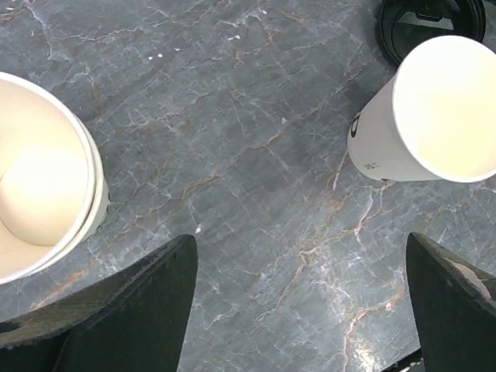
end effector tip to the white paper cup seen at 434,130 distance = 14.7 cm
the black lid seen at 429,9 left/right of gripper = right
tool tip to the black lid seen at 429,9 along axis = 27.8 cm
